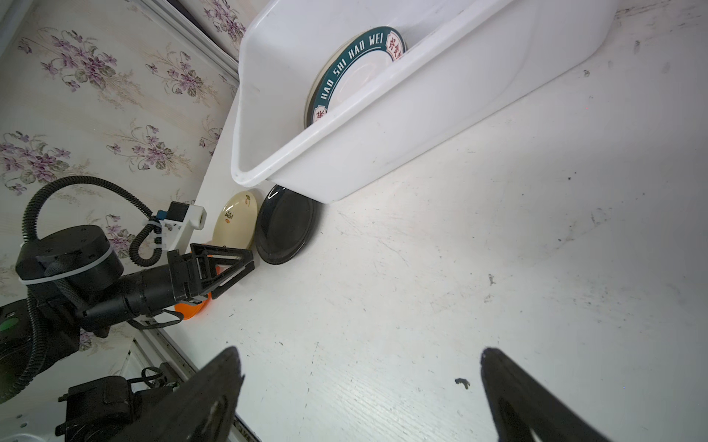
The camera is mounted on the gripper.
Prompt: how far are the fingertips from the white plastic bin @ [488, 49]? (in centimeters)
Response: Distance is 23.7 cm.

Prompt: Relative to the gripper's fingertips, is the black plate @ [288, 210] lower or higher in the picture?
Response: In the picture, the black plate @ [288, 210] appears higher than the gripper's fingertips.

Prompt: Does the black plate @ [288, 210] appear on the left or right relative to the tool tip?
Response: From what I can see, left.

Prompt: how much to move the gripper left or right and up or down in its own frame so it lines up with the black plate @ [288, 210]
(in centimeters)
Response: It's 11.8 cm to the left and 9.8 cm down in the gripper's frame.

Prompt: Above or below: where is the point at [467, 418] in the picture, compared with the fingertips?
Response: In the picture, the point at [467, 418] is below the fingertips.

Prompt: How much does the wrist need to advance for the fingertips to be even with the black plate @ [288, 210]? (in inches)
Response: The black plate @ [288, 210] is 13.4 in ahead.

